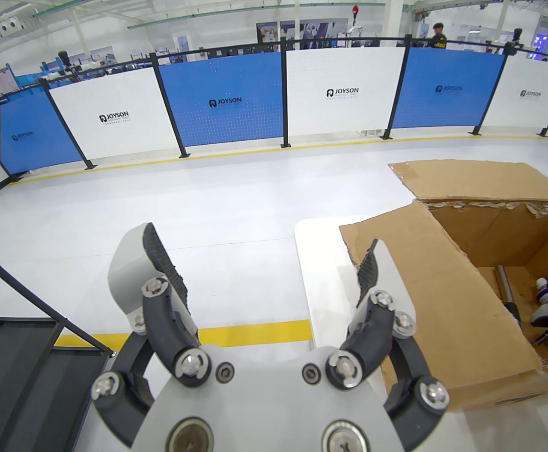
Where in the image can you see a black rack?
(39, 364)

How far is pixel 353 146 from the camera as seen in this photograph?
257.6cm

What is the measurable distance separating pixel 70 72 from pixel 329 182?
17.296 feet

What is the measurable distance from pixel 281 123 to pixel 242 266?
202.3cm

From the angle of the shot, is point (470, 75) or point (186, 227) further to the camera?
point (470, 75)

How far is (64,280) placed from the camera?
1276 mm

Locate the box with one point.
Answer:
[432, 308]

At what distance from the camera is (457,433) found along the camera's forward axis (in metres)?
0.277

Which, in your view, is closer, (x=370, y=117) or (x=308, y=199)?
(x=308, y=199)

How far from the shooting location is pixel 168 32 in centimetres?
626.3

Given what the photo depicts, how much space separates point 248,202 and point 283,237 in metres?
0.525

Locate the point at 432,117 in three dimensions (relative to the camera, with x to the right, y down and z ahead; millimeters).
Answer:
(2206, -1471, 2541)

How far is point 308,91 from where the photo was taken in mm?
2332

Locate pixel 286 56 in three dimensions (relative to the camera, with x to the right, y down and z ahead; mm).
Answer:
(238, -1855, 2121)

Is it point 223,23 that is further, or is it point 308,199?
point 223,23

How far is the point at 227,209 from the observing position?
5.636ft

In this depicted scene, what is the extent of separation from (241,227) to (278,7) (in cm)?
906.9

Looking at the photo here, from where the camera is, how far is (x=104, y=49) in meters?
5.866

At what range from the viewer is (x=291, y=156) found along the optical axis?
2466mm
